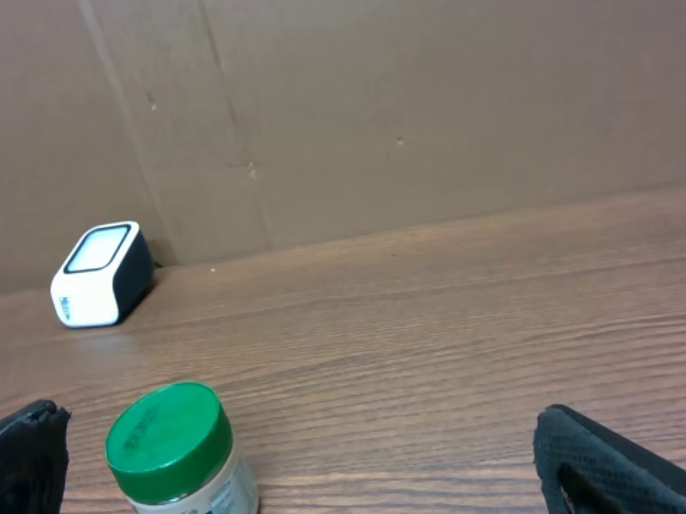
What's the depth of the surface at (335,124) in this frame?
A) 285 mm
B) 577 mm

B

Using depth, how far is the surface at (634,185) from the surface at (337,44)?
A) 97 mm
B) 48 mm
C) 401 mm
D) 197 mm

C

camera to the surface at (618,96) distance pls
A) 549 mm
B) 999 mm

A

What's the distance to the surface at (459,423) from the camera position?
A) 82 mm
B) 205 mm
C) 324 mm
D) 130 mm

C

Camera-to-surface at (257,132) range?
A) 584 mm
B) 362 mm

A

